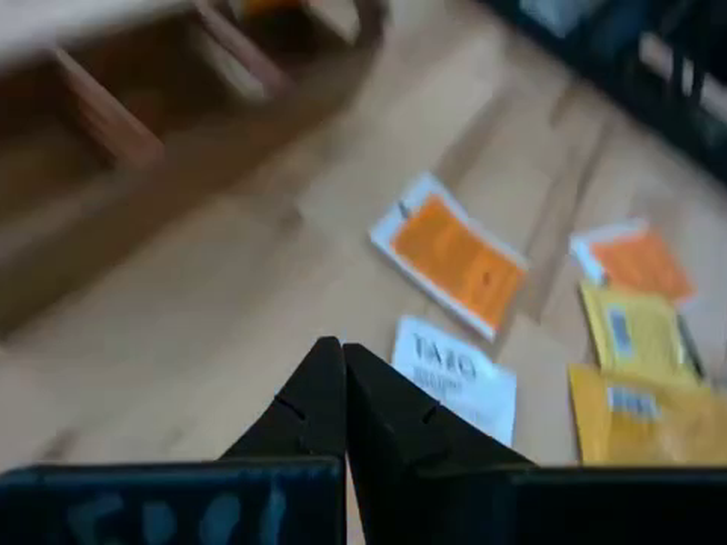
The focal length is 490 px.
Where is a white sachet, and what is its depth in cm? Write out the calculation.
Pixel: (455, 374)
Endpoints: (396, 335), (515, 413)
Span in the image = √((515 - 396)² + (413 - 335)²) = 142 px
True span ≈ 7.0 cm
Depth = focal length × true span / span in the image = 490 × 7.0 / 142 = 24.2 cm
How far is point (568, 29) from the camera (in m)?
0.42
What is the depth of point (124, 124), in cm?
19.6
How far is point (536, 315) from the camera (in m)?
0.28
